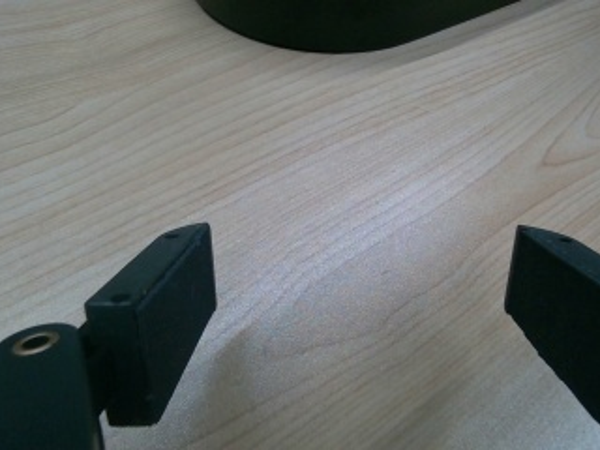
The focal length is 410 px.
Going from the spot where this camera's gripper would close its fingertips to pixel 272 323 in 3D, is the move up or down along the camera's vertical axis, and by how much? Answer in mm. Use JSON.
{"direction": "down", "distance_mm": 21}

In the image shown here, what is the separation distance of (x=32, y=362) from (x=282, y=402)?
0.065m

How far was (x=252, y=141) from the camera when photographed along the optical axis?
0.159 m

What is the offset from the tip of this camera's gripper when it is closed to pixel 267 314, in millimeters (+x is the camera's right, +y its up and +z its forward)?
(-25, -18, 7)

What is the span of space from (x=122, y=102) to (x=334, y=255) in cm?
11.1

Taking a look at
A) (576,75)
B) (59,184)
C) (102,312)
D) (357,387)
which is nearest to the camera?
(102,312)

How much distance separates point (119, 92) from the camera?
0.572 feet

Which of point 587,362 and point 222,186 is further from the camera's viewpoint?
point 222,186

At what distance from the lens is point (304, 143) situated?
0.524ft

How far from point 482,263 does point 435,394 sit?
0.152ft

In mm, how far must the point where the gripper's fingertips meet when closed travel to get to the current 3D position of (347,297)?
18

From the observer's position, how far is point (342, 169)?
5.98 inches

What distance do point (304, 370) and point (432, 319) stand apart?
41 mm

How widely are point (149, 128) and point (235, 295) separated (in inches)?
3.20

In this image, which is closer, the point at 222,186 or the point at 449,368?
the point at 449,368

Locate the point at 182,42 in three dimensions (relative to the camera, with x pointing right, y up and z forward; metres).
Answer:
(-0.055, 0.087, 0.196)

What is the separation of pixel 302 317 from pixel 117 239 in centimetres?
6.5

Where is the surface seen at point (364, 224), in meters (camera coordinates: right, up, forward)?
(0.022, 0.000, 0.138)

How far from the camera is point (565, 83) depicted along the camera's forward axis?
0.186 metres

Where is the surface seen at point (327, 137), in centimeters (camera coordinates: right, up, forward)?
(1.1, 3.5, 16.2)

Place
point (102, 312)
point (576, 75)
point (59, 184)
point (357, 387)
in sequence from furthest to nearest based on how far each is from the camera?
point (576, 75) > point (59, 184) > point (357, 387) > point (102, 312)

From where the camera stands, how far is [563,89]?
0.601 feet

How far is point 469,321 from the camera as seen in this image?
0.119 m

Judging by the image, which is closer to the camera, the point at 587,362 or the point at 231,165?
the point at 587,362

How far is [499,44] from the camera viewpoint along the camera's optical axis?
0.204 m

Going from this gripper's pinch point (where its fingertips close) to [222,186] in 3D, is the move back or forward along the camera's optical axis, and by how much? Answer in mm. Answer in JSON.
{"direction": "forward", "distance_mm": 34}

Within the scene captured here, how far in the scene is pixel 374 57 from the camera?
0.635 feet
